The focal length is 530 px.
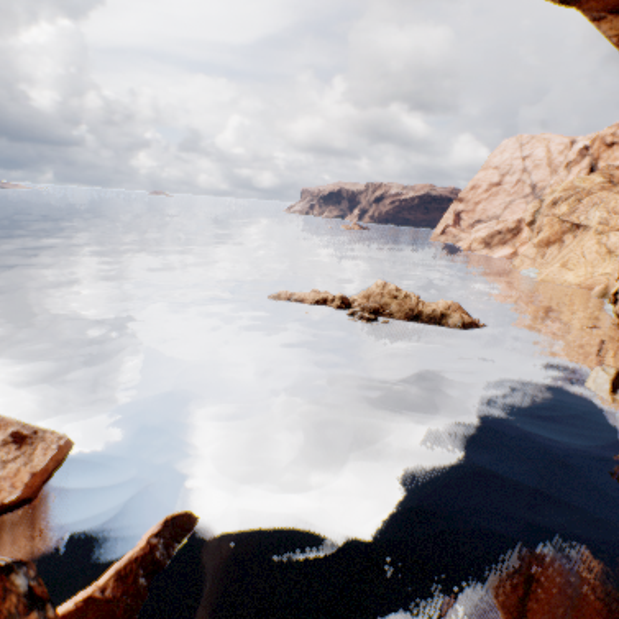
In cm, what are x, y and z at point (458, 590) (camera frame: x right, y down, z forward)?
(359, 666, 1272)

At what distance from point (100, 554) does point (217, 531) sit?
2.85 meters

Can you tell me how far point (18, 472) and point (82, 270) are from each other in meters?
41.8

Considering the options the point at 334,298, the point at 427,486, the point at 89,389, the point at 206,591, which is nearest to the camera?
the point at 206,591

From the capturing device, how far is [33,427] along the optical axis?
15225 mm

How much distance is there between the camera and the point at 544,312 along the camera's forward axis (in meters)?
47.2

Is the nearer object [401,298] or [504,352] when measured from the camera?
[504,352]

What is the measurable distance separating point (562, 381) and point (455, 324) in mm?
11212

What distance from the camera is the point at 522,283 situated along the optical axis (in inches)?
2563

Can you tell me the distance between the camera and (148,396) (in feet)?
74.9

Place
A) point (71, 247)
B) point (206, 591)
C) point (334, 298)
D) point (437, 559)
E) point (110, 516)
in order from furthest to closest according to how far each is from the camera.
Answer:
point (71, 247), point (334, 298), point (110, 516), point (437, 559), point (206, 591)

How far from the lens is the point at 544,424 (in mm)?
22633

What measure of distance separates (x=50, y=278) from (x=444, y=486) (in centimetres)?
4125

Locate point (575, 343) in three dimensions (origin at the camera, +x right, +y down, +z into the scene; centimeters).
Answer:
(1891, 237, 3678)

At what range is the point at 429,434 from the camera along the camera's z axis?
2097cm

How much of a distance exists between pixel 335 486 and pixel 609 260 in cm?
6137

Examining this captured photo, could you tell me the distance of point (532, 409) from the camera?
2421cm

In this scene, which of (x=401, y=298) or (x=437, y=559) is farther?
(x=401, y=298)

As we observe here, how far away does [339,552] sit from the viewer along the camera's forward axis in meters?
13.7

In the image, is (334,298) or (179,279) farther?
(179,279)

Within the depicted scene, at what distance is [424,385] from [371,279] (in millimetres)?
33497

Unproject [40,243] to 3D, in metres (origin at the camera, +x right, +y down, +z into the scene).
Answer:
(-34.96, -8.73, 69.32)

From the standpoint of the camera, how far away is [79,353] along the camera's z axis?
90.9ft
